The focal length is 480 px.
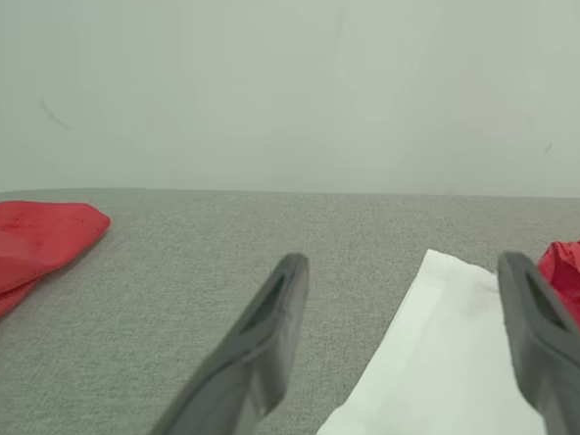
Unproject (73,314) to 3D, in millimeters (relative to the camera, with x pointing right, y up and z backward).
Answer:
(-110, -50, -274)

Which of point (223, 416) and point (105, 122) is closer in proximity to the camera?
point (223, 416)

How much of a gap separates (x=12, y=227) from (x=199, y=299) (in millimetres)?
140

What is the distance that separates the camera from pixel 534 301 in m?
0.081

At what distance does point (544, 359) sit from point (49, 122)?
23.13 inches

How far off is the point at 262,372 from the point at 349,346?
0.158 m

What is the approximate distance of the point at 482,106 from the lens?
0.513 meters

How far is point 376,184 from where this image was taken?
56.5 cm

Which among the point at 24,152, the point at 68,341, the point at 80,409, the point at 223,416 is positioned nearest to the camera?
the point at 223,416

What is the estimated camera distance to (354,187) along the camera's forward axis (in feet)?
1.874

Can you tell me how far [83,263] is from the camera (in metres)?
0.319

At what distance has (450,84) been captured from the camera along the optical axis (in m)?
0.506

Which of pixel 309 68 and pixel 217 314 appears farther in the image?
pixel 309 68

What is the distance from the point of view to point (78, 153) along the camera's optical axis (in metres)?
0.579

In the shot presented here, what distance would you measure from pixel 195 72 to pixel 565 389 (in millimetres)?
514

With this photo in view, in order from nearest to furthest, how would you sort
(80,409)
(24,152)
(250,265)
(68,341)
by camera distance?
(80,409) → (68,341) → (250,265) → (24,152)

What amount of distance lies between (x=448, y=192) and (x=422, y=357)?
1.255 ft

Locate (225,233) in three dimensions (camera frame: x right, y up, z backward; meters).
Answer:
(-0.043, -0.011, -0.347)

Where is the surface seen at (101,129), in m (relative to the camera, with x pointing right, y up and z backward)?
(-0.199, 0.095, -0.565)

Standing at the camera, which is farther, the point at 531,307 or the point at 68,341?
the point at 68,341

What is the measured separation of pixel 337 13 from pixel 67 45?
272 millimetres

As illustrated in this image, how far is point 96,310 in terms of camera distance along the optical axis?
10.86 inches

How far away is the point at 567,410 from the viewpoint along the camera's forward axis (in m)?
0.063
